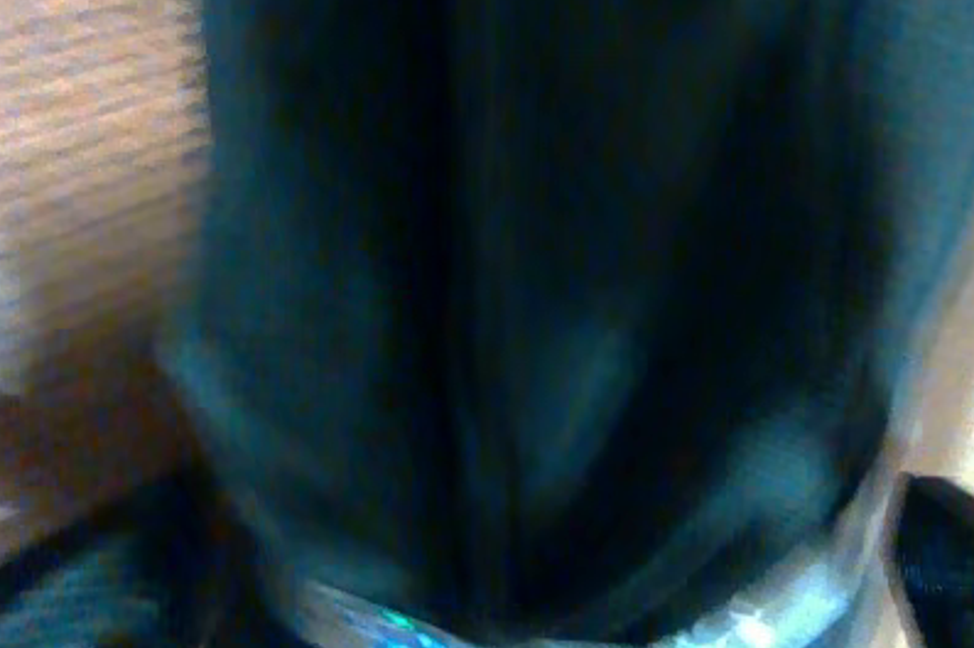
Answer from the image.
Query: how far away is the black garment @ (604,8) from the camera in this shot
Measure in metres.
Result: Approximately 0.103 metres.
Query: lateral offset of the black garment @ (604,8) from the gripper fingers? Measure in metres.
Result: Right by 0.005 metres.
Query: on the wrist cam picture how far up or down is the black garment @ (604,8) from where the fingers aim
Measure in metres.
Result: Up by 0.053 metres.
